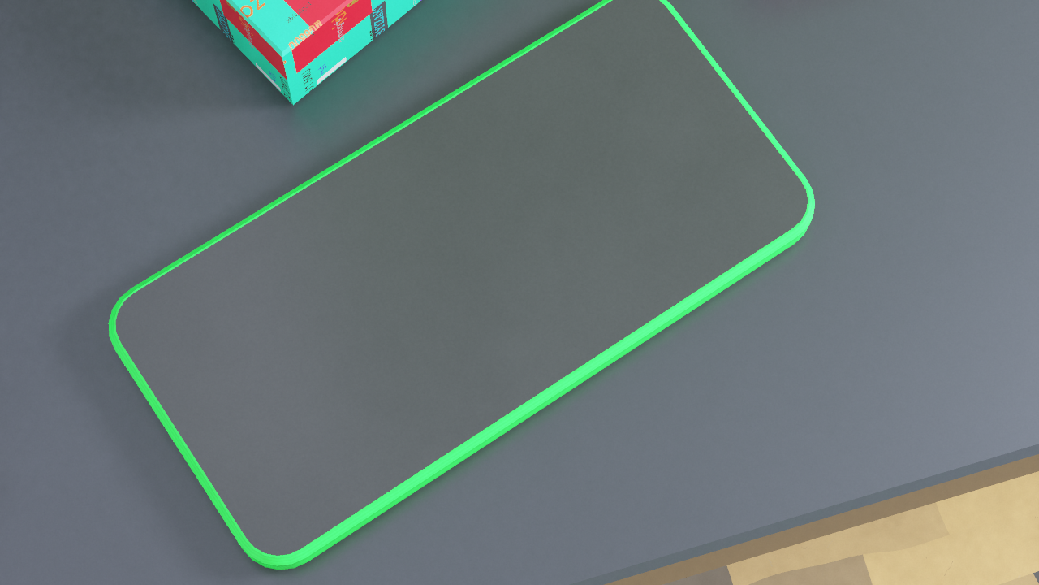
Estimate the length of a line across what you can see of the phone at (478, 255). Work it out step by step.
Real span ≈ 16.0 cm
Edges: (179, 451), (736, 88)
Apparent span = √((736 - 179)² + (451 - 88)²) = 665 px
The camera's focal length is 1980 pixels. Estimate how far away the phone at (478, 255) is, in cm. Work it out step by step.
Depth = focal length × real span / apparent span = 1980 × 16.0 / 665 = 47.6 cm
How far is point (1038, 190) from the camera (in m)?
0.488
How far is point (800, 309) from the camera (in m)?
0.478
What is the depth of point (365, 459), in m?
0.456
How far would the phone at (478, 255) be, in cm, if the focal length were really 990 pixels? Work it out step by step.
Depth = focal length × real span / apparent span = 990 × 16.0 / 665 = 23.8 cm
